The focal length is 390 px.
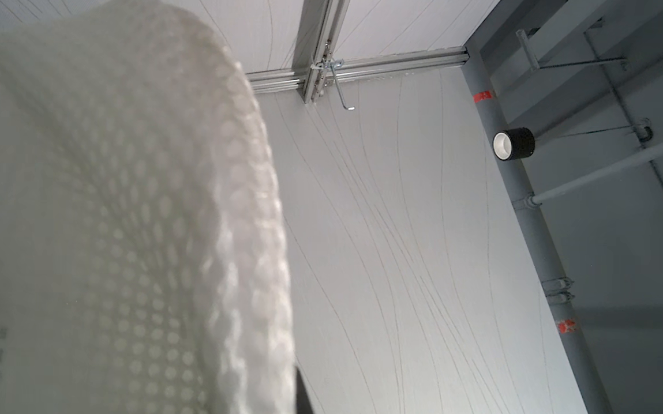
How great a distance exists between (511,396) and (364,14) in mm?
694

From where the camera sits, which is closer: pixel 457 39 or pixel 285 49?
pixel 285 49

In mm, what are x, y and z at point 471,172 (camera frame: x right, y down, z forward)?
(289, -76, 888)

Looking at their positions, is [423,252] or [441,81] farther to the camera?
[441,81]

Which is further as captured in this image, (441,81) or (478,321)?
(441,81)

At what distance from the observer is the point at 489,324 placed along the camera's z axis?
81.1cm

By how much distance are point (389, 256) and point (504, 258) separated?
0.23m

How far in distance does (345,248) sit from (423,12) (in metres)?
0.45

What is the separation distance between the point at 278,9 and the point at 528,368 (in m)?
0.75

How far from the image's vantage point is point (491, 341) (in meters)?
0.80

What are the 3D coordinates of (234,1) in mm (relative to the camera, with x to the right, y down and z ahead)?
(-161, -319, 597)

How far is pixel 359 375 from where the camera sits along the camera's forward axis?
0.74m

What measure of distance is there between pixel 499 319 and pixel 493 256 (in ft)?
0.36

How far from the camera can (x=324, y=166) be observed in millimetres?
825

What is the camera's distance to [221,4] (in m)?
0.60

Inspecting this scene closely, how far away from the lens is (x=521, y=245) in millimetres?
867

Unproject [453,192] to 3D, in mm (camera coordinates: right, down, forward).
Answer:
(246, -33, 868)

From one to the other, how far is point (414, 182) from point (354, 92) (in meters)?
0.23

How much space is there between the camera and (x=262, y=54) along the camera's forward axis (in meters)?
0.76

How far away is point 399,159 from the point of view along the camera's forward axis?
0.86 m

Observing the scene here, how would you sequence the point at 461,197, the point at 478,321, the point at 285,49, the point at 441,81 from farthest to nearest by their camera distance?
the point at 441,81 > the point at 461,197 > the point at 478,321 > the point at 285,49

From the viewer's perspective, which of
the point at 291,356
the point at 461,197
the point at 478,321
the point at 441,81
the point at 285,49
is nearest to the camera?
the point at 291,356

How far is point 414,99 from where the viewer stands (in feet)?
2.99
